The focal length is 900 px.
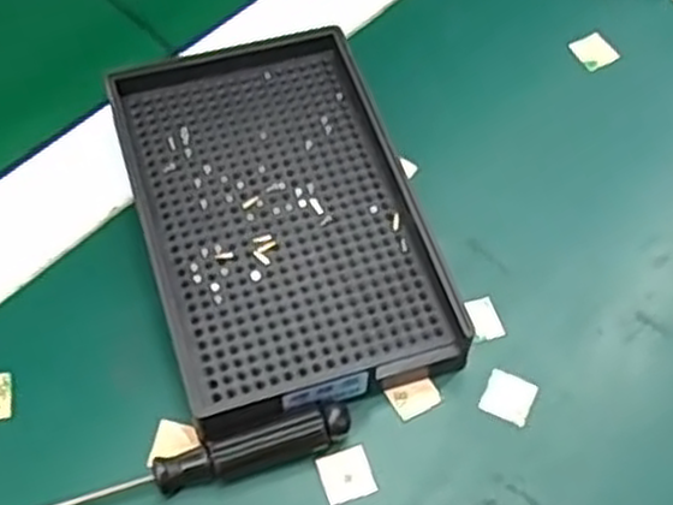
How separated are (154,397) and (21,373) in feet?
0.146

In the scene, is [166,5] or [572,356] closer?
[572,356]

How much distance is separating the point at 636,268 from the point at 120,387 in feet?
0.600

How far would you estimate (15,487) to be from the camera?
0.900 ft

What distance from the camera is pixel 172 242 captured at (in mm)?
302

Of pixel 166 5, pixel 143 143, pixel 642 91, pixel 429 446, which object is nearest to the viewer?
pixel 429 446

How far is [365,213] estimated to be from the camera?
0.312 meters

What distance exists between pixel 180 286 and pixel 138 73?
8.8 cm

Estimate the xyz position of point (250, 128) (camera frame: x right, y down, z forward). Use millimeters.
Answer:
(-31, -45, 328)

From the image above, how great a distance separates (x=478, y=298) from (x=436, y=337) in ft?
0.098

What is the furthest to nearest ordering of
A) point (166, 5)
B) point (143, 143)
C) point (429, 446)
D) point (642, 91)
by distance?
point (166, 5)
point (642, 91)
point (143, 143)
point (429, 446)

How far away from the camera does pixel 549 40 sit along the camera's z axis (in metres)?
0.376

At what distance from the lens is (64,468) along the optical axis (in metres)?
0.278

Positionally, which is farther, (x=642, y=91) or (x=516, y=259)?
(x=642, y=91)

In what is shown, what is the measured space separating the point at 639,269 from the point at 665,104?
0.082 metres

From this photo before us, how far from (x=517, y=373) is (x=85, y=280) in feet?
0.491

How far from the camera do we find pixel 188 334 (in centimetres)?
28.6

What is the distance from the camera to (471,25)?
382mm

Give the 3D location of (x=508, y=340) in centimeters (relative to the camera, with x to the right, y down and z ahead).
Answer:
(5.8, 3.0, 30.3)

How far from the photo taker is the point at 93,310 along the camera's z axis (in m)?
0.306

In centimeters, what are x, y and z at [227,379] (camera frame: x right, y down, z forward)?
(-3.3, 3.9, 27.9)

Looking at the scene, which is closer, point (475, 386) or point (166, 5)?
point (475, 386)

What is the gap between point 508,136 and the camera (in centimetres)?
35.5
